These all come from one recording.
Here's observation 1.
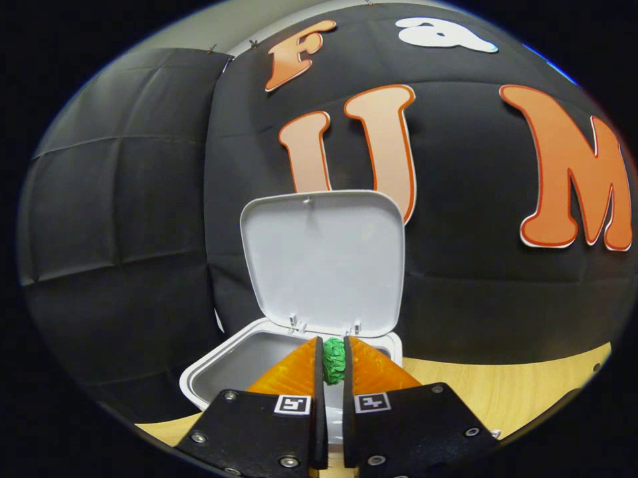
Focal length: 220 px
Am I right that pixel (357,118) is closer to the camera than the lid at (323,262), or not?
no
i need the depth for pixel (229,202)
approx. 61.0 centimetres
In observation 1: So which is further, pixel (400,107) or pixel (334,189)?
pixel (334,189)
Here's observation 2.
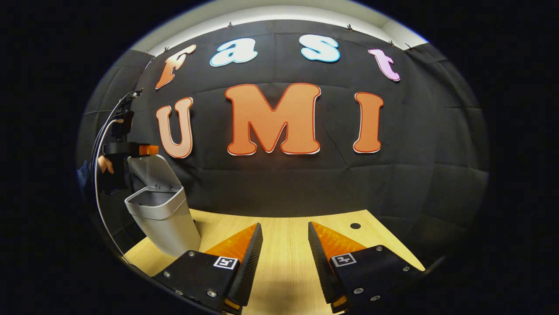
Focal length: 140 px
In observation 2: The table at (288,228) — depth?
approx. 63.3 centimetres
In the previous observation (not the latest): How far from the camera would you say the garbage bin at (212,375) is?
approx. 18.6 centimetres
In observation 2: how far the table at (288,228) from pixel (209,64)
approx. 103.0 centimetres
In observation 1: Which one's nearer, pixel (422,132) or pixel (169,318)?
pixel (422,132)
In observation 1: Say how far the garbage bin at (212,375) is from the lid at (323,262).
approx. 22.3 centimetres
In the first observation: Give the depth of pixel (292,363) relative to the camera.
approx. 9.9 centimetres
